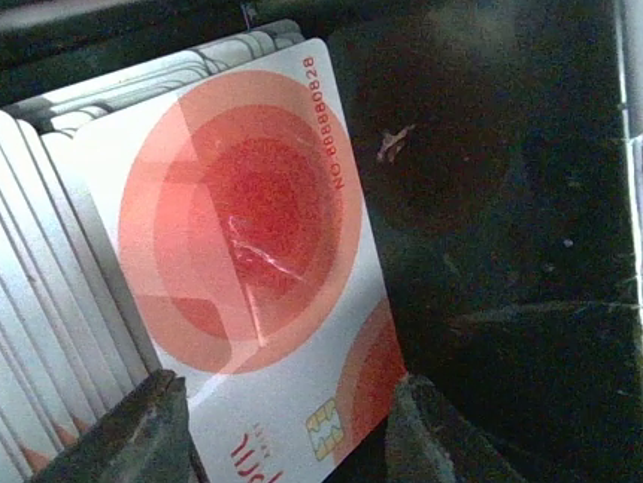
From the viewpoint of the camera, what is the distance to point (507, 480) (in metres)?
0.063

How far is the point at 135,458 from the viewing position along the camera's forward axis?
0.221ft

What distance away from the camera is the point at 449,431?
0.074m

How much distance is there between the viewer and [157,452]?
0.076 m

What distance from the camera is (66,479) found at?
59 millimetres

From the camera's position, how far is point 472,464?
0.216 feet
